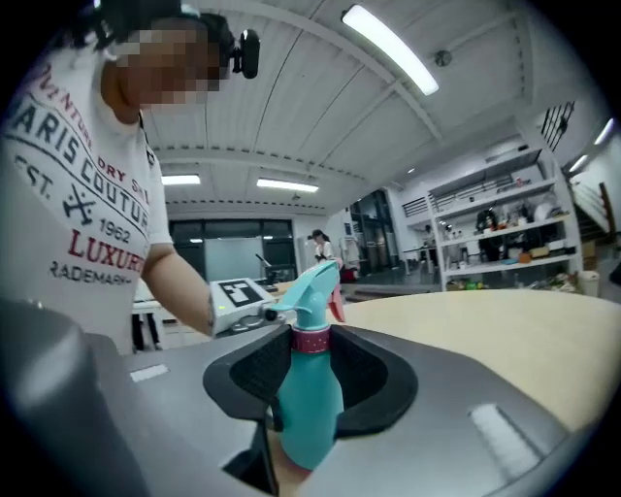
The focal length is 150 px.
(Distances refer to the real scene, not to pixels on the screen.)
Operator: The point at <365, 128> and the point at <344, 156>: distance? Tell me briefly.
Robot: roughly 0.7 m
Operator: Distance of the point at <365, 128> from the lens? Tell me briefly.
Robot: Roughly 1.8 m from the viewpoint.
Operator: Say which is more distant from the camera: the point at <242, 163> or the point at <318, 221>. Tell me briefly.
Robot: The point at <318, 221> is more distant.
